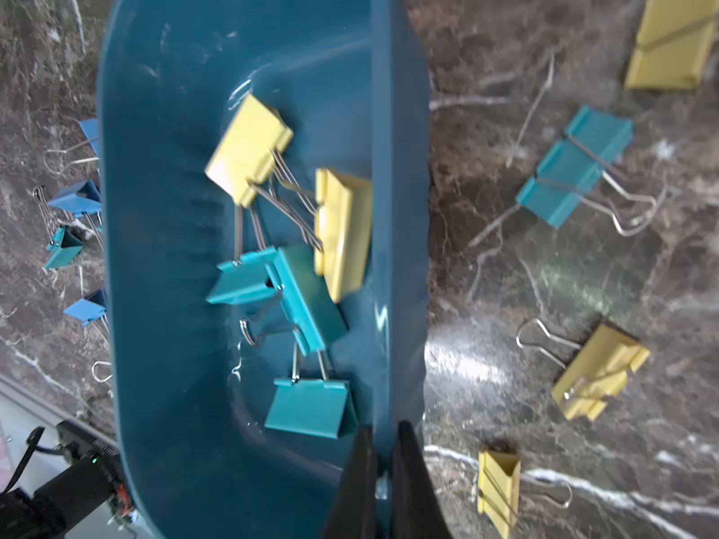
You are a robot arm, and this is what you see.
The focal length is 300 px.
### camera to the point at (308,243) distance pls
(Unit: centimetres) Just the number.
17.1

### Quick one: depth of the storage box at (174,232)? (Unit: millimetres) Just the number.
173

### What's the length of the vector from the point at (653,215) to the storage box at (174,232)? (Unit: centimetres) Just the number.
25.3

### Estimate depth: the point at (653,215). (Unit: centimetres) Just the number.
14.5

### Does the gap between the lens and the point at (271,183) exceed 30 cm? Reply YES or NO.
NO

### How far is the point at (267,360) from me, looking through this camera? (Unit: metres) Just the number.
0.192

